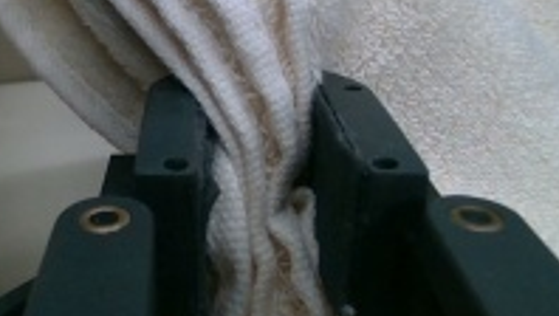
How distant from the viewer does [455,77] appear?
0.129m

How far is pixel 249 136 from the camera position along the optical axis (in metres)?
0.092

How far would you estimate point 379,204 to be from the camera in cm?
7.9

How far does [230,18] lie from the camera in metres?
0.089

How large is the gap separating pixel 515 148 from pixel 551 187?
0.038 feet

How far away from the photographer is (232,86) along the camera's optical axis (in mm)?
92

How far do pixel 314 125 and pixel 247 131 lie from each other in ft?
0.036

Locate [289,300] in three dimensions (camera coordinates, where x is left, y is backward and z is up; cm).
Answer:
(-0.1, -9.6, -2.1)

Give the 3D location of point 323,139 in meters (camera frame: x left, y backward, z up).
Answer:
(-0.006, -0.092, 0.003)

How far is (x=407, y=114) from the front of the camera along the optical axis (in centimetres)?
12.5

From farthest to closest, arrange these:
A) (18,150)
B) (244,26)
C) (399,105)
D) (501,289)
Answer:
(18,150) → (399,105) → (244,26) → (501,289)

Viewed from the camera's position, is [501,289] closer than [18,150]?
Yes

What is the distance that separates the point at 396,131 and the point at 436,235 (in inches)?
0.75

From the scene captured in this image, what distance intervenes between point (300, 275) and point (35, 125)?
284mm

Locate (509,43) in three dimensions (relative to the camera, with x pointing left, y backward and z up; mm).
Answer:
(-49, -138, 25)

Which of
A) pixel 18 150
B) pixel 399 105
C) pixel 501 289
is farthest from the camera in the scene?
pixel 18 150

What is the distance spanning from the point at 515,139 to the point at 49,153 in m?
0.260

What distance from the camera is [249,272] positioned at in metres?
0.091

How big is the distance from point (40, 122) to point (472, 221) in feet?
1.012

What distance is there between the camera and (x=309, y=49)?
0.324 feet

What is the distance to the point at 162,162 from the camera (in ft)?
0.250

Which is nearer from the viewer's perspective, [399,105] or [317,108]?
[317,108]

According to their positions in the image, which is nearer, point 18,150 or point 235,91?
point 235,91
